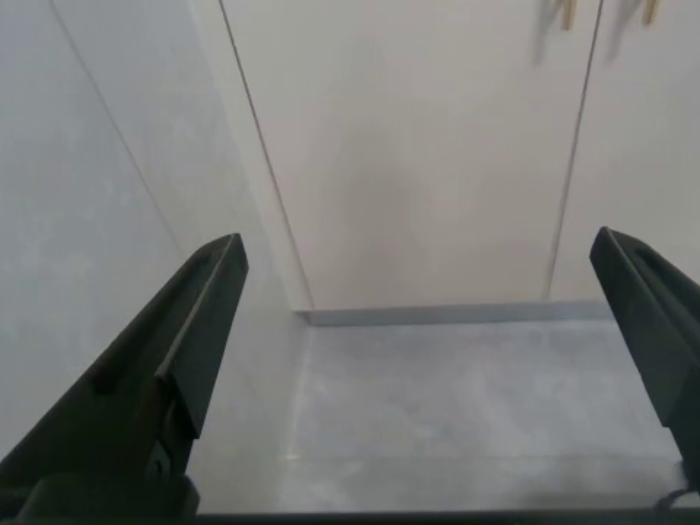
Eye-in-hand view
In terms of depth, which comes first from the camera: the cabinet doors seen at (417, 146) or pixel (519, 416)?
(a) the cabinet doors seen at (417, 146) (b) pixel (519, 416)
a
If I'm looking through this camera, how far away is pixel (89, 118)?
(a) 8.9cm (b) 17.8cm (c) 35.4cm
c
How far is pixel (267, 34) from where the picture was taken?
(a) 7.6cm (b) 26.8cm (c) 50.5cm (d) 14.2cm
c
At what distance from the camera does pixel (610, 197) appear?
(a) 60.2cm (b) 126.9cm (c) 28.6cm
a
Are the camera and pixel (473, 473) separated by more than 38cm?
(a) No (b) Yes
b
